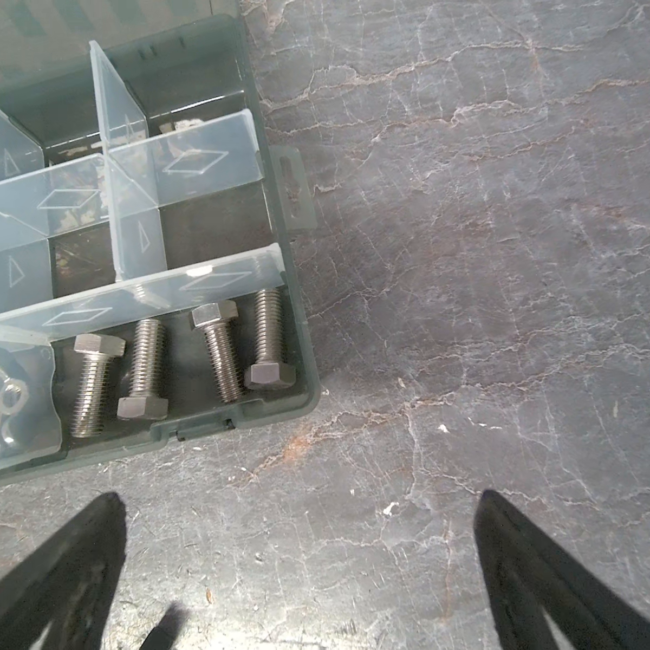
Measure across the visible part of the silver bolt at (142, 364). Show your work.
Physical size ≈ 4.9 cm
Edges: (142, 320), (142, 418)
Size in the image = 418 - 320 = 98 px
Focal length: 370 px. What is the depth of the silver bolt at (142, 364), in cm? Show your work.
Distance = focal length * physical size / size in the image = 370 * 4.9 / 98 = 18.5 cm
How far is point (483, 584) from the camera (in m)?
0.18
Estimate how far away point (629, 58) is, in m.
0.22
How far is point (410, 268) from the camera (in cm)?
20.9
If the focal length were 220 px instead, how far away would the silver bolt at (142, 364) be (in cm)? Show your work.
Distance = focal length * physical size / size in the image = 220 * 4.9 / 98 = 11.0 cm
